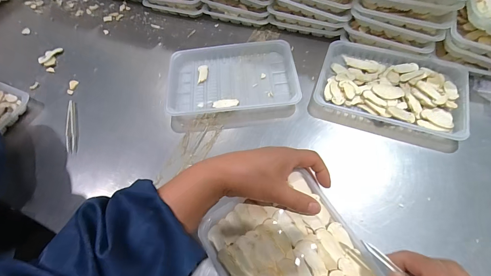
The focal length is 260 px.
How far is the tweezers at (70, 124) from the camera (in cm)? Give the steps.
Edges: (71, 100), (71, 154)
Physical size across the view: about 9.5 cm
Apparent size = 154 - 100 = 54 px
Depth = focal length * physical size / apparent size = 260 * 9.5 / 54 = 45.7 cm
